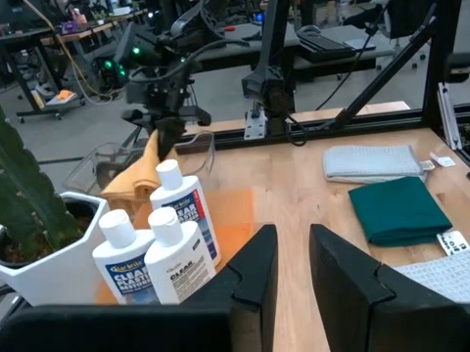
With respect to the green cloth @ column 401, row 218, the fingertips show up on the left side of the frame.
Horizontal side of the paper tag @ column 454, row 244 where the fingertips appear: left
